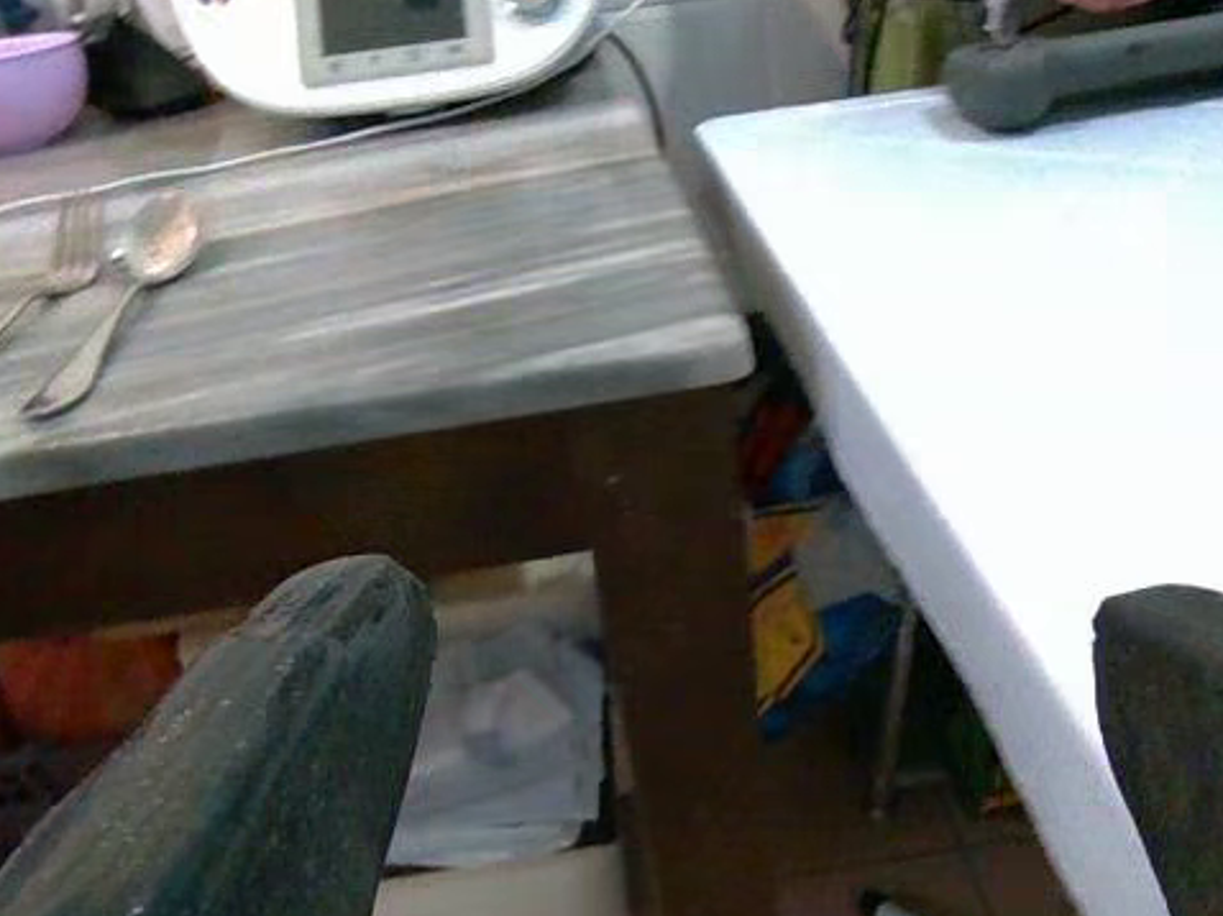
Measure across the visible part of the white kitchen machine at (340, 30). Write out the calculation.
True span ≈ 25.8 cm
Edge pixels: (180, 30), (589, 30)
Span in pixels = 589 - 180 = 409 px
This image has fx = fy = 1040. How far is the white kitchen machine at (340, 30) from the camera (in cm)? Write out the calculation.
Depth = focal length × true span / span in pixels = 1040 × 25.8 / 409 = 65.6 cm
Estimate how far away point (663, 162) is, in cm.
52.9
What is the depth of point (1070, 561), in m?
0.218
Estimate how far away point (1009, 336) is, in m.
0.317
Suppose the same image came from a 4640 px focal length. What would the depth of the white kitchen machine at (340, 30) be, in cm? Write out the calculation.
Depth = focal length × true span / span in pixels = 4640 × 25.8 / 409 = 292.7 cm
